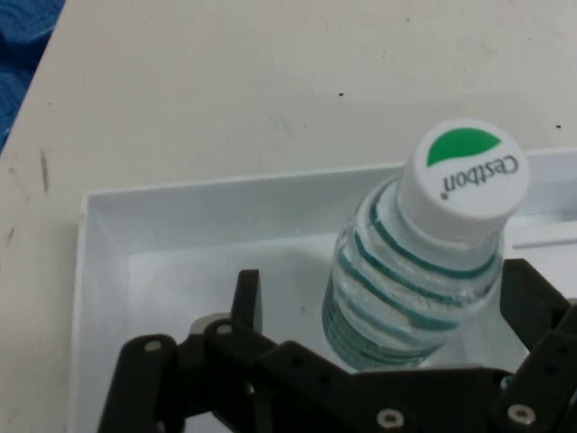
the white box at (99, 271) ↔ the surface at (130, 219) distance (centimeters):
3.2
point-to-point distance the surface at (118, 269)–the surface at (380, 62) (centimeters):
23.9
farther item, the white box at (99, 271) vs the surface at (380, 62):
surface at (380, 62)
the surface at (267, 322) distance from the surface at (159, 15) (centimeters):
26.0
spatial distance the surface at (396, 92) to the surface at (75, 373) (centimeters):
28.0
the surface at (159, 15) vs the surface at (75, 373) farther:
surface at (159, 15)
